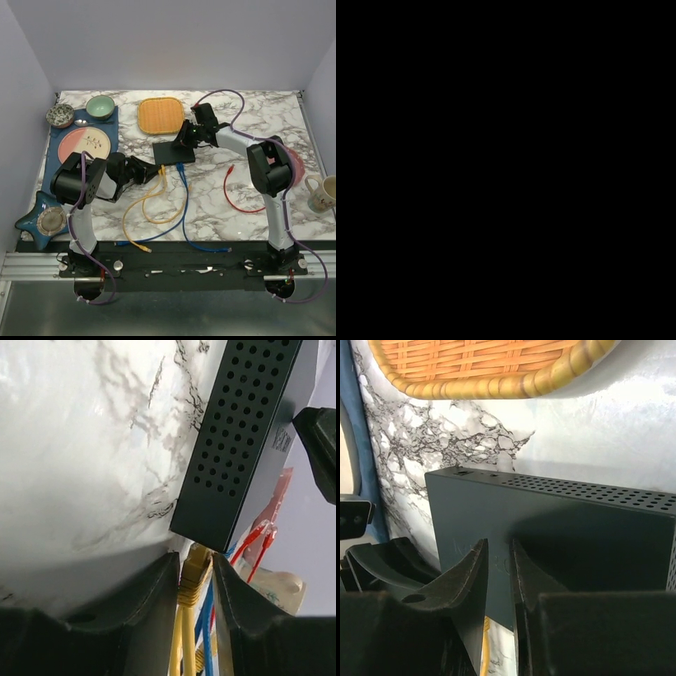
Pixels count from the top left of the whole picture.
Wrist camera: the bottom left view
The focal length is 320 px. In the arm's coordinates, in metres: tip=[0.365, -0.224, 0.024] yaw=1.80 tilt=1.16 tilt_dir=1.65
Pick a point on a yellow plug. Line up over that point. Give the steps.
Yellow plug: pixel (195, 568)
Where the gripper would land: (191, 559)
Gap right in the picture ≈ -0.003 m
Gap up in the picture ≈ -0.001 m
Picture right, in the arm's axes = (cos(yaw), sin(yaw)) = (cos(1.80), sin(1.80)) = (-0.227, 0.974)
Picture up, in the arm's axes = (-sin(yaw), cos(yaw)) = (-0.974, -0.227)
Move = gap right × picture right + gap up × picture up = -0.003 × (-0.227, 0.974) + (-0.001) × (-0.974, -0.227) = (0.002, -0.003) m
Target = tip + move = (0.365, -0.224) + (0.002, -0.003) = (0.367, -0.227) m
Length of the move = √(0.002² + (-0.003)²) = 0.004 m
Already lined up (within 0.02 m)? 0.004 < 0.02, so yes
